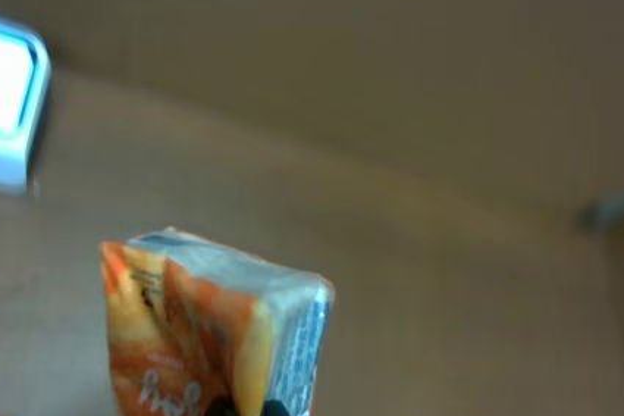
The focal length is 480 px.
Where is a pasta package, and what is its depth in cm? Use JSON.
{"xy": [218, 313], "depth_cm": 9.1}
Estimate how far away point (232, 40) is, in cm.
48.5
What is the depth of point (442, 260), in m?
0.576
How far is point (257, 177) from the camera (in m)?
0.535
